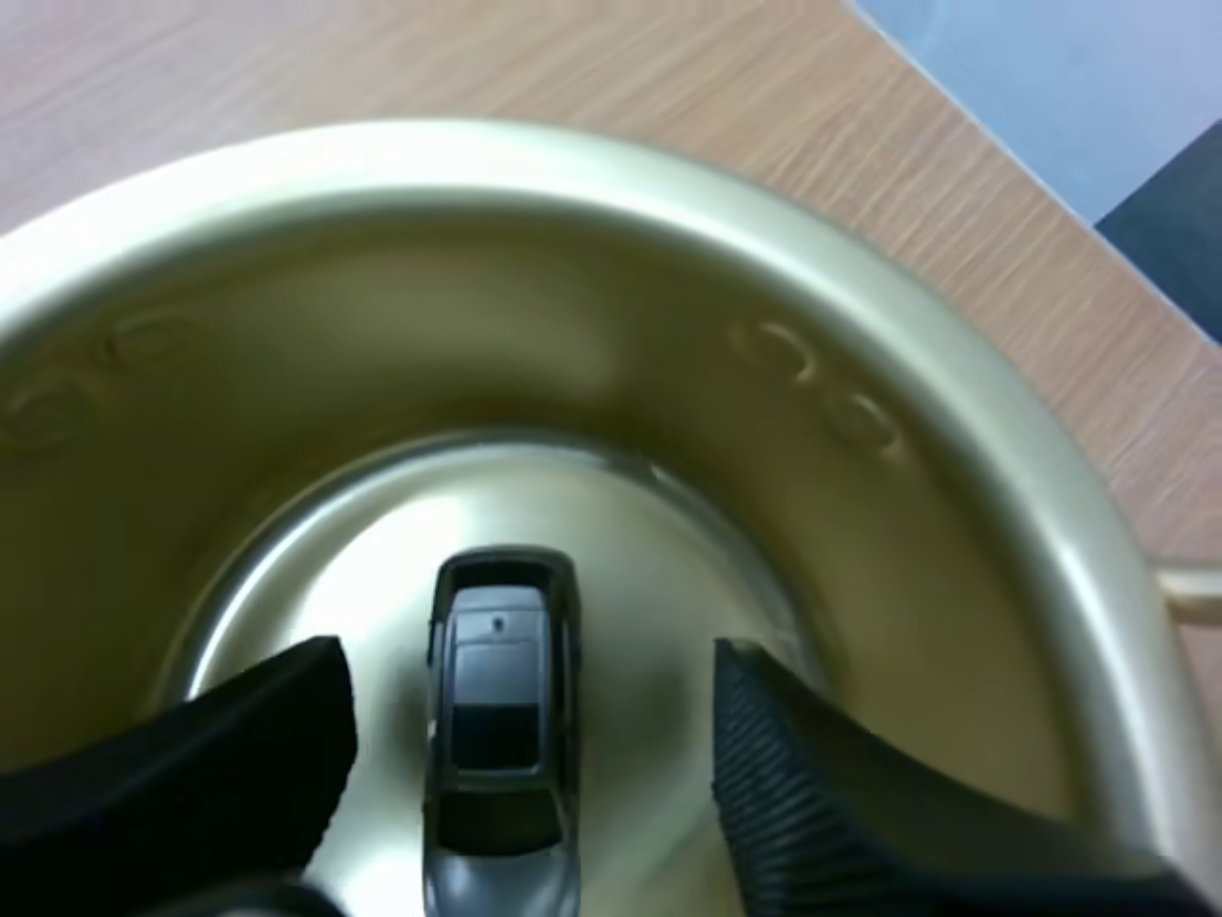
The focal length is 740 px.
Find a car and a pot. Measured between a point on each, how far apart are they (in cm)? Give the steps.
Car: at (503, 768), depth ≈ 11.4 cm
Pot: at (312, 363), depth ≈ 11.7 cm
Difference in the image plane ≈ 7.0 cm
Depth difference = 11.7 - 11.4 = 0.3 cm
Total distance = √(difference in the image plane² + depth difference²) = √(7.0² + 0.3²) = 7.0 cm
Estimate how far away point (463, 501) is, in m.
0.148
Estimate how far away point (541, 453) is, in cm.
15.1
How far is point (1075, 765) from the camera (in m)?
0.084
